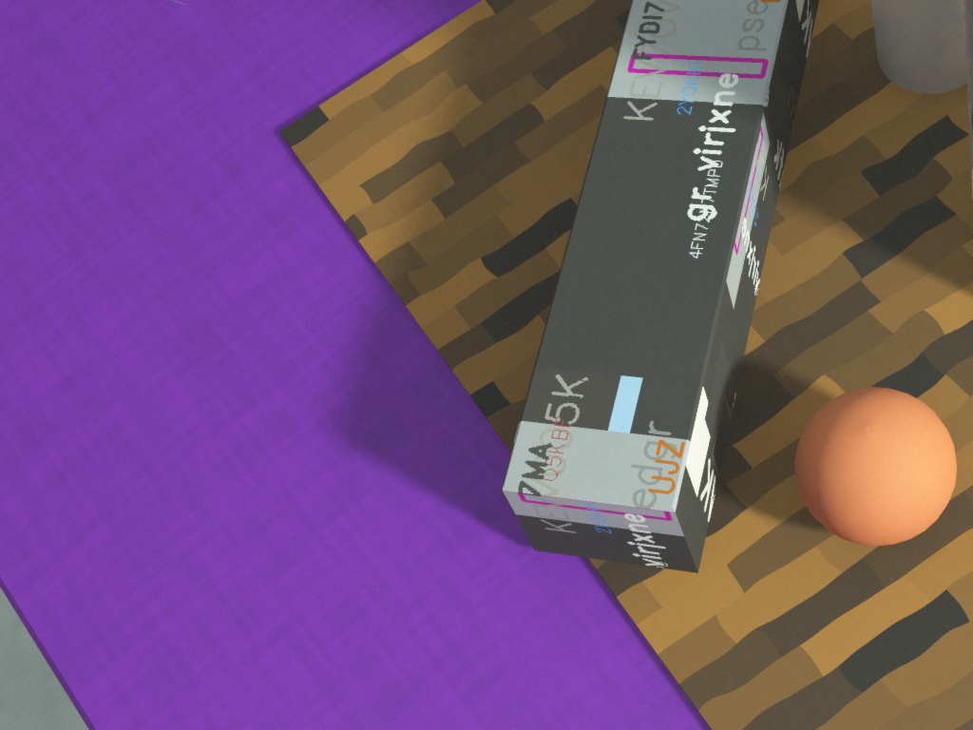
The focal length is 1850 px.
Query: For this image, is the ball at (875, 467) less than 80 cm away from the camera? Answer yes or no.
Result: Yes
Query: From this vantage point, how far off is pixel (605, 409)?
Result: Approximately 47.0 cm
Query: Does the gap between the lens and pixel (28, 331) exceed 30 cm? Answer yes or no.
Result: Yes
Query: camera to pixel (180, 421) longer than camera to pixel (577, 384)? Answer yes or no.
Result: Yes
